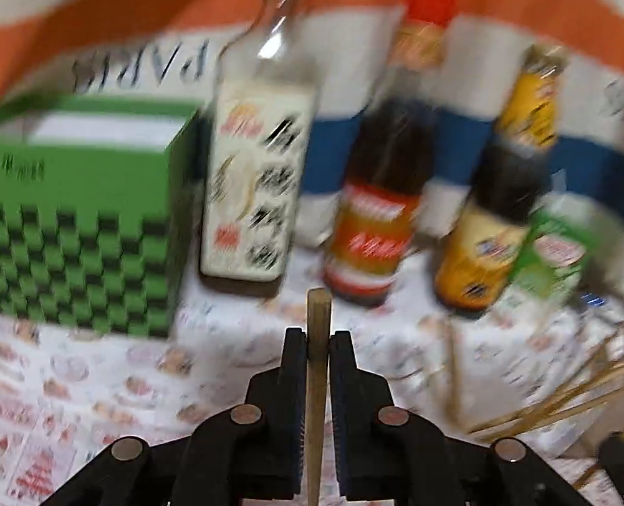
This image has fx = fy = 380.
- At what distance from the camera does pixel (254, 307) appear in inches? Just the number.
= 11.1
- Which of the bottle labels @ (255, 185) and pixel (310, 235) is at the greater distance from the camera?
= pixel (310, 235)
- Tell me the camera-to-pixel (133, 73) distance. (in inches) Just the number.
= 10.5
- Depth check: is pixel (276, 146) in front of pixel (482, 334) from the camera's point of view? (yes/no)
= Yes.
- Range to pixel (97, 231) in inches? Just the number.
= 7.2
